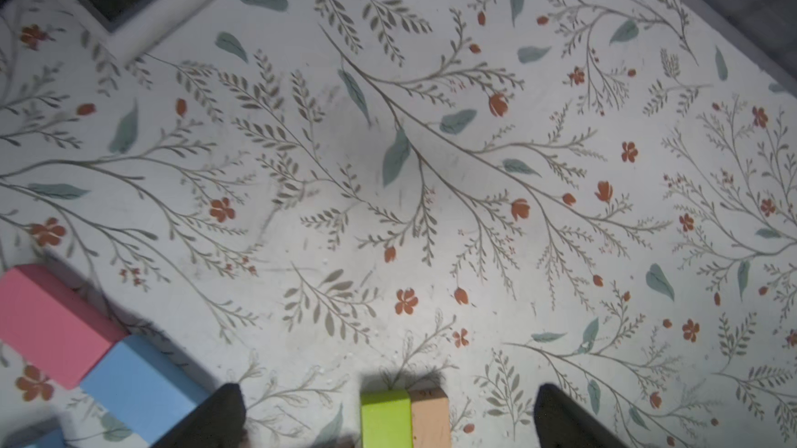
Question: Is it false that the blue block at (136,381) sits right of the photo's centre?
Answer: Yes

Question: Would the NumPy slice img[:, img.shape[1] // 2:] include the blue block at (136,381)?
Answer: No

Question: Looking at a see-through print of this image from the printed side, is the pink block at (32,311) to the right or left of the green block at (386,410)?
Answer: Left

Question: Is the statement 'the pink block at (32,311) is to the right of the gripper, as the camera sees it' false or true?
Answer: False

